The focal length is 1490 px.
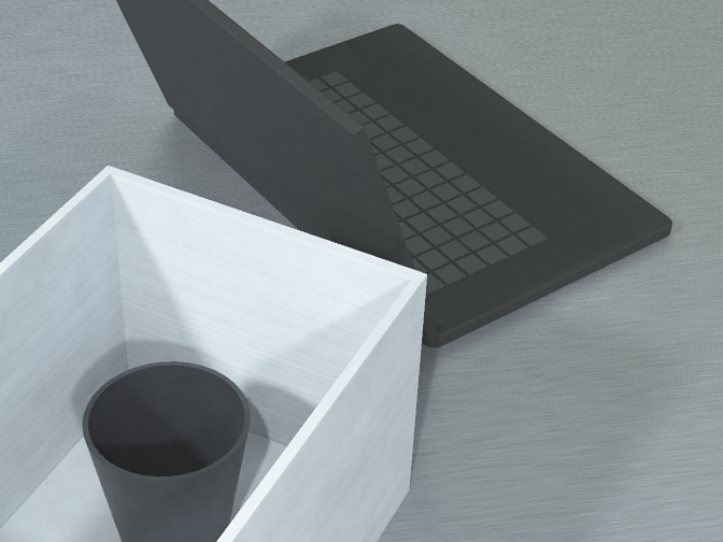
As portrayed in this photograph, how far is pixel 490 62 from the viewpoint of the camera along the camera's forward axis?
4.176 ft

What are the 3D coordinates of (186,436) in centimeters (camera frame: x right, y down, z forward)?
(-10.1, 9.6, 86.8)

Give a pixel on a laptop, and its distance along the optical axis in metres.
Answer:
[433,148], 1.151 metres

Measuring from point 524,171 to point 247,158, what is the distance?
213mm

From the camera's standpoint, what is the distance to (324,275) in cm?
81.7

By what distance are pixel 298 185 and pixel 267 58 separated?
14.2 centimetres

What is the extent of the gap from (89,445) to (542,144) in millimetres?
503

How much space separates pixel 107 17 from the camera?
1.30m

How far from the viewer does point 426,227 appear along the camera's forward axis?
1074 millimetres

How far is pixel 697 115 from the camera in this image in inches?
48.13

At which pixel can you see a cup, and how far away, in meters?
(168, 441), 0.871 meters

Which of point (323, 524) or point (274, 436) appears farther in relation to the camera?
point (274, 436)

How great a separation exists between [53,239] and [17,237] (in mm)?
268

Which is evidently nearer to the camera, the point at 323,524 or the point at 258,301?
the point at 323,524

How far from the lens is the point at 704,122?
121.6 cm

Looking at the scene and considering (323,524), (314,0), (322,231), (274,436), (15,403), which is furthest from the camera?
(314,0)

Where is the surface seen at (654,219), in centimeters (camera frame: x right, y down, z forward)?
(21.6, -3.8, 109.2)

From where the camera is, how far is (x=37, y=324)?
826mm

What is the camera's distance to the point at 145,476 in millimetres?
779
